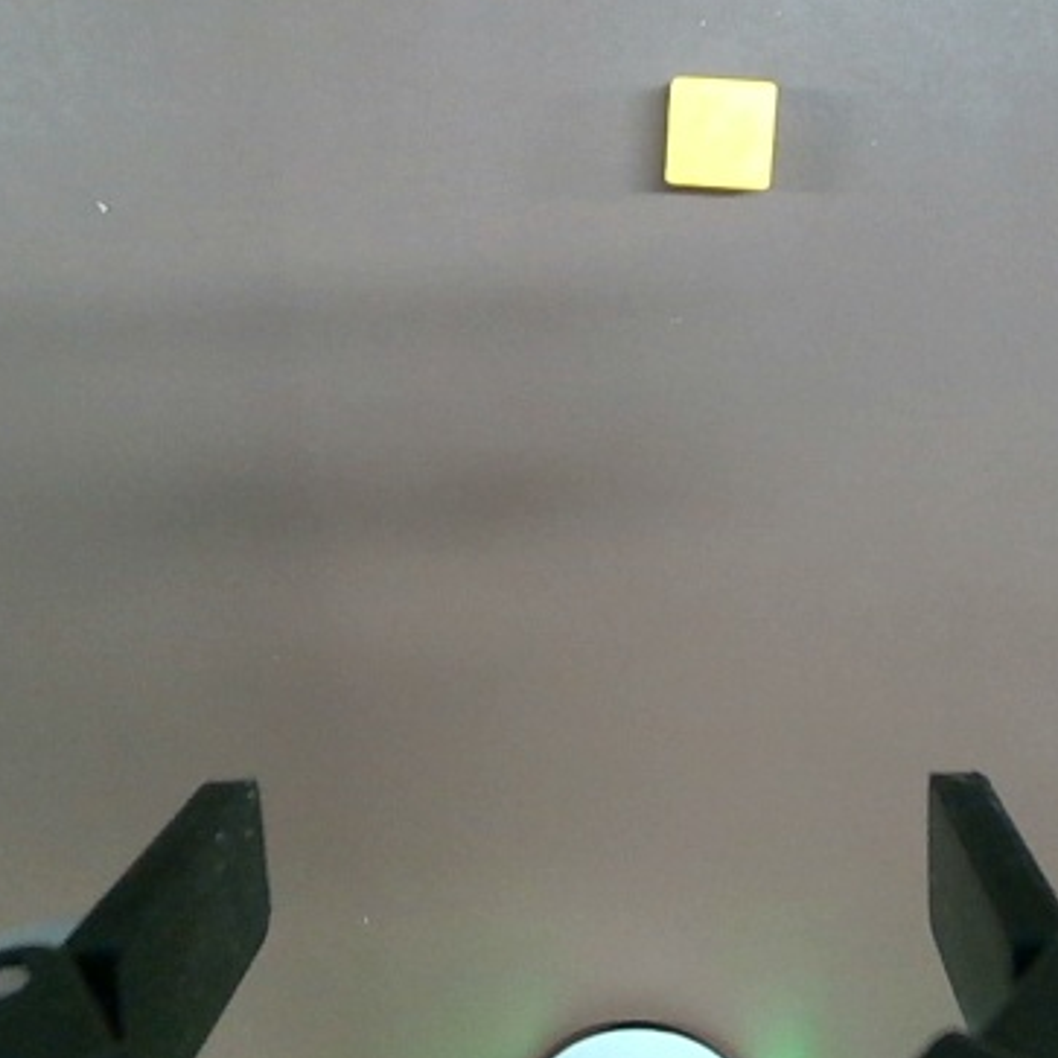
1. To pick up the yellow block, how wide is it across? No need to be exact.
~2 in
